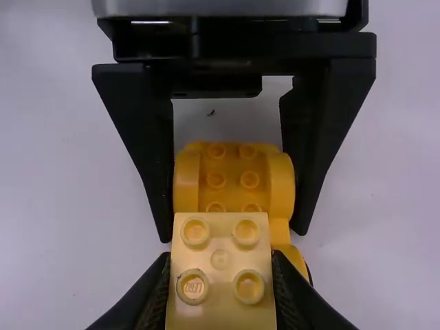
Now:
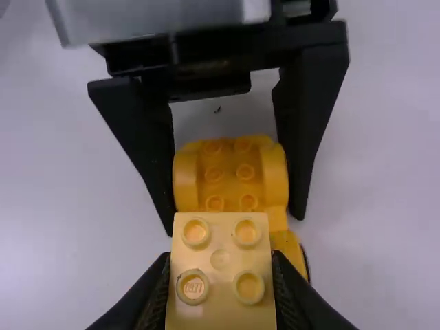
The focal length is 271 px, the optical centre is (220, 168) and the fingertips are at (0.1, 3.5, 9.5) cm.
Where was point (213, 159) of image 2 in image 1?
[216, 163]
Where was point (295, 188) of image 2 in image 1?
[302, 200]
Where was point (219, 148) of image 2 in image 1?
[224, 152]
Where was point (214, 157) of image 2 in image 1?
[217, 161]
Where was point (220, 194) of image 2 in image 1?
[222, 201]
